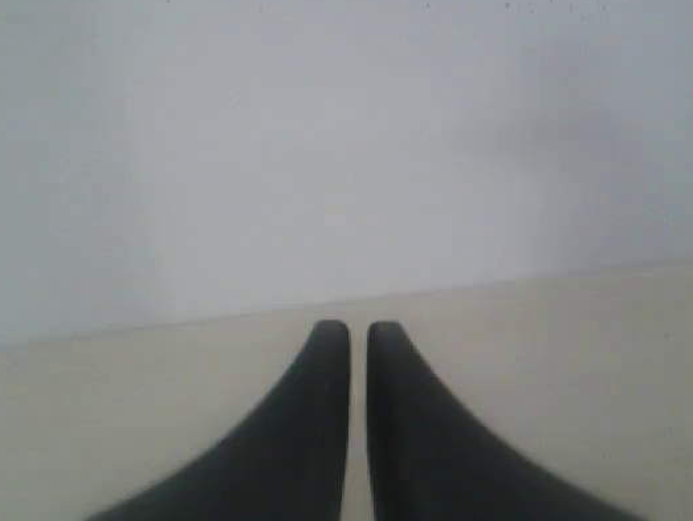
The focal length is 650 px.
Q: Does the spot at x=543, y=476 sit beyond the 1 inch mark from the camera? (Y/N)
A: Y
Q: Does the wall at pixel x=342, y=127 sit beyond the 29 inches mark from the camera? (Y/N)
A: N
Q: Does the spot at x=452, y=3 sit beyond the 12 inches mark from the camera? (Y/N)
A: Y
Q: Does the spot at x=191, y=57 sit beyond the 10 inches mark from the camera? (Y/N)
A: Y
Q: Does the spot at x=236, y=487 sit beyond the 2 inches mark from the camera? (Y/N)
A: Y
Q: Does the spot at x=504, y=386 sit beyond the 36 inches mark from the camera? (Y/N)
A: N
Q: What distance is there between the wall at pixel x=342, y=127 and the spot at x=543, y=476? I need it in inches.
A: about 19.5 inches
Q: Tell me the distance from the camera to the spot at x=341, y=341. I need it in inches.
A: about 4.2 inches
